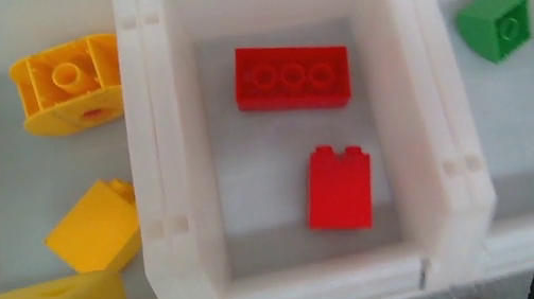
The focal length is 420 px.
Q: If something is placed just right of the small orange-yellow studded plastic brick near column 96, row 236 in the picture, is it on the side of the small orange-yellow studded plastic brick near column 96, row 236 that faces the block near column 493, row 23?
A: Yes.
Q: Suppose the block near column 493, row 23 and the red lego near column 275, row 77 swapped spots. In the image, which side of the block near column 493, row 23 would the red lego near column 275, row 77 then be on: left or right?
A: Right.
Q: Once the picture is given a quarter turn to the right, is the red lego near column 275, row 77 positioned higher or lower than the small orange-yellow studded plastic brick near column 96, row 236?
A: Lower.
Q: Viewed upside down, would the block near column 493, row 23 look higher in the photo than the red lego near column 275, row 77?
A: No.
